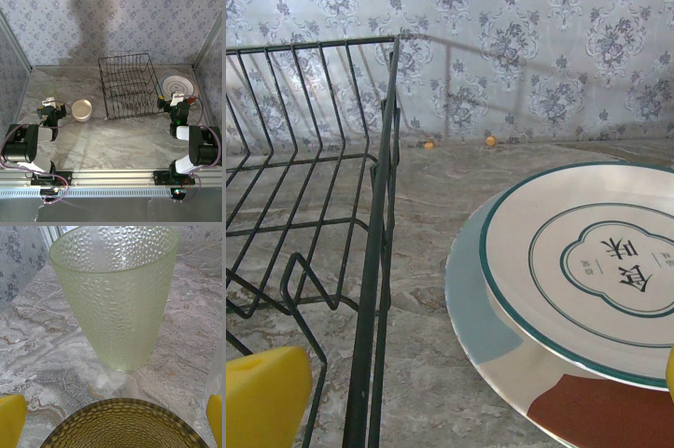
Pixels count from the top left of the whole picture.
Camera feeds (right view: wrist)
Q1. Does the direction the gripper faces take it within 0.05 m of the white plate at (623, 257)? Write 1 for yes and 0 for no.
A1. 0

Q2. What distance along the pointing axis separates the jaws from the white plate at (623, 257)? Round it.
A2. 6 in

